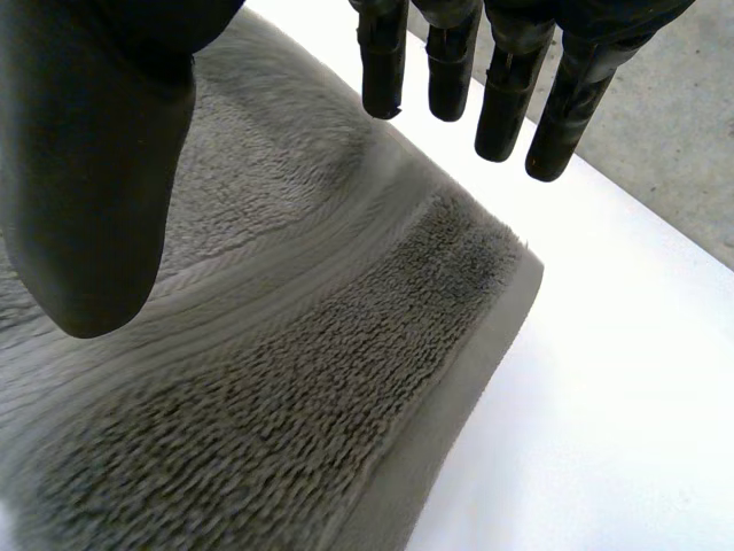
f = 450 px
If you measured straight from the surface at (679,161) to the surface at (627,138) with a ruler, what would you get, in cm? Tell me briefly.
That's roughly 5.6cm.
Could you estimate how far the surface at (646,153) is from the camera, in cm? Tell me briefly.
The surface at (646,153) sits about 48.4cm away.
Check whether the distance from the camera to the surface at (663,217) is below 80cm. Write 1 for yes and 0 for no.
1
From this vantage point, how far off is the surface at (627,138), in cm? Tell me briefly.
48.8cm from the camera.
